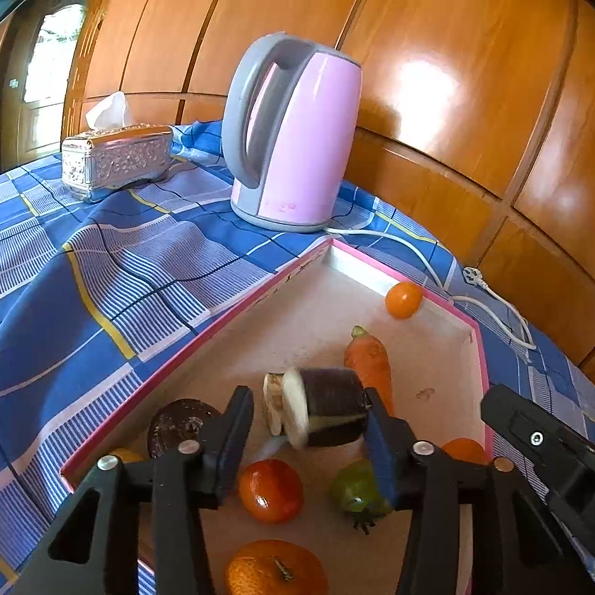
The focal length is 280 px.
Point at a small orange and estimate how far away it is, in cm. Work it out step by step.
Pixel: (404, 296)
Edges: (394, 317), (411, 282)
Size in pixels = sqrt((411 - 394)**2 + (317 - 282)**2) = 39 px
Actual size ~ 3.7 cm
Distance = focal length * actual size / size in pixels = 280 * 3.7 / 39 = 26.6 cm
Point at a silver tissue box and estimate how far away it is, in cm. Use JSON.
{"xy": [102, 162], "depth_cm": 26.4}
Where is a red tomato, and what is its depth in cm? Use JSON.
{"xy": [270, 488], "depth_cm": 9.8}
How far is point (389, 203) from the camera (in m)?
0.461
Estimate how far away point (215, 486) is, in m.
0.063
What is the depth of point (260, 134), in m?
0.256
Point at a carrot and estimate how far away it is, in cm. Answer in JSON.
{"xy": [366, 356], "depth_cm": 17.0}
